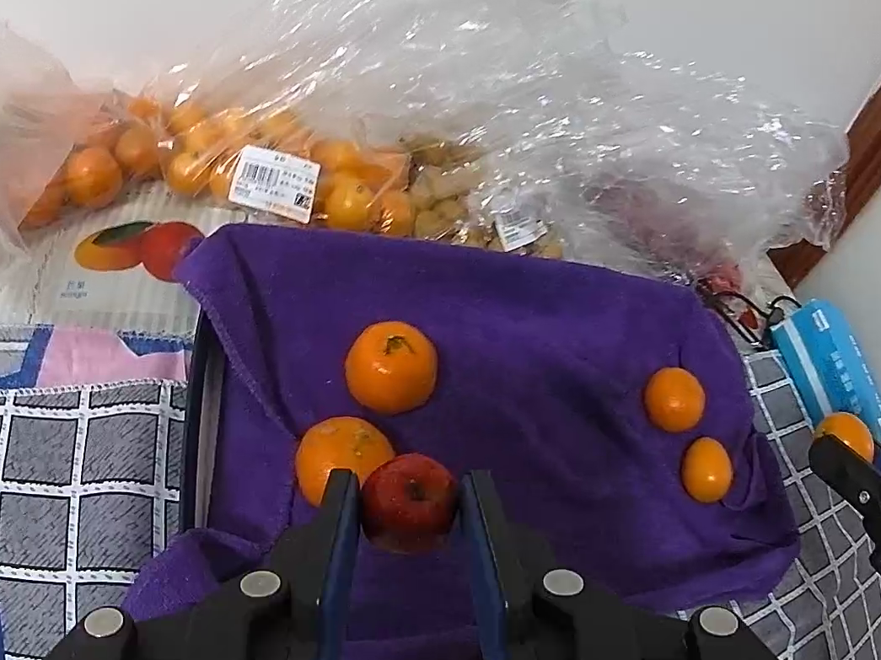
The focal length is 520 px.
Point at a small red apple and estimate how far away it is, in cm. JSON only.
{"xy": [410, 496], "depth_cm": 11.1}
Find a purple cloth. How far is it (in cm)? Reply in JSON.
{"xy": [550, 351], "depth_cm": 30.0}
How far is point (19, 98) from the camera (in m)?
0.18
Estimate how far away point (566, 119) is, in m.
0.29
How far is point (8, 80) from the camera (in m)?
0.17
